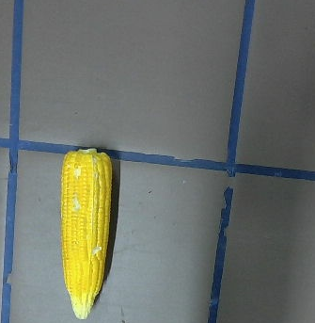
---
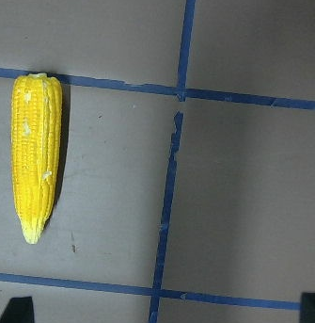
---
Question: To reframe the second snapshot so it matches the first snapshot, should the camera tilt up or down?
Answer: up

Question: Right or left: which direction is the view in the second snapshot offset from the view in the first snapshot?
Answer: right

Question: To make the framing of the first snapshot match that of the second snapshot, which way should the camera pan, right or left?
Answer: right

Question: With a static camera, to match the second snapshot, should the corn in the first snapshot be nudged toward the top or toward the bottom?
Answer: toward the top

